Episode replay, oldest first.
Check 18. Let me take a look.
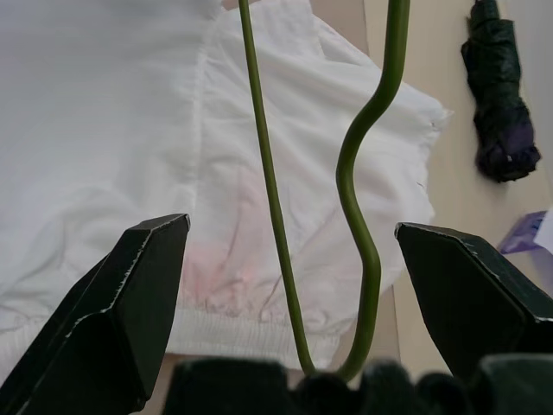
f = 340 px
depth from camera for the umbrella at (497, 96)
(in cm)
45.0 cm
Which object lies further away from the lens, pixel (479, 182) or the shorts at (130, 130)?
pixel (479, 182)
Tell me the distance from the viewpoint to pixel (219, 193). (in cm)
24.4 cm
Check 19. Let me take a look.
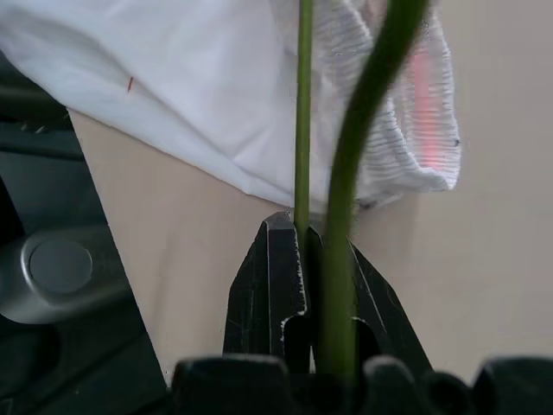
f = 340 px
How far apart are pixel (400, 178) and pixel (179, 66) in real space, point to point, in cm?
14.2 cm
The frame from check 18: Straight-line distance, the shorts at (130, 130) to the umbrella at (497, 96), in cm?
45.8 cm
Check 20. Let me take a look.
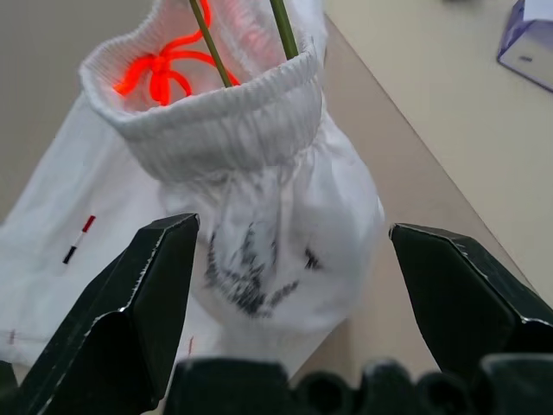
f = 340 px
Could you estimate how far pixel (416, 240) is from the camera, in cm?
9.1 cm
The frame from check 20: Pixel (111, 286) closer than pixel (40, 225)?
yes
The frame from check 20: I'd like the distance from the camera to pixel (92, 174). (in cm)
26.9 cm
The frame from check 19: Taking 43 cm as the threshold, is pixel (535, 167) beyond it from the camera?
no
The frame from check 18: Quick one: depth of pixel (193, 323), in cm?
20.8 cm
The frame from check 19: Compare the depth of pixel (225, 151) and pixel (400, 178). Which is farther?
pixel (225, 151)
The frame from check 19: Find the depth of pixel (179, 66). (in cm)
20.2 cm
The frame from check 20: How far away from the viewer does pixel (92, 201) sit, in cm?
26.3 cm
